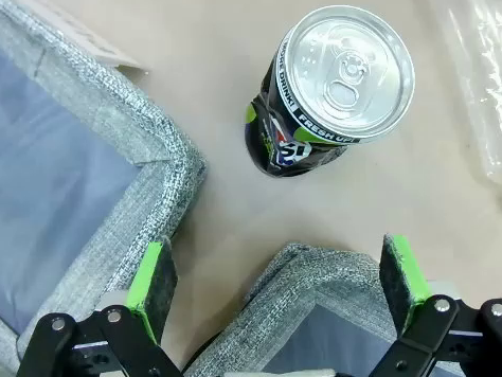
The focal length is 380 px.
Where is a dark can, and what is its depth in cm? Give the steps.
Position in the image: (338, 84)
Opposite edges: (291, 28), (350, 144)
Size in pixels = sqrt((350 - 291)^2 + (144 - 28)^2) = 130 px
True size ≈ 4.9 cm
Distance = focal length * true size / size in pixels = 380 * 4.9 / 130 = 14.3 cm
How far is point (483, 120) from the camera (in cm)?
27.6
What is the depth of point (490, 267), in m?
0.278
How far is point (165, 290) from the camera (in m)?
0.122
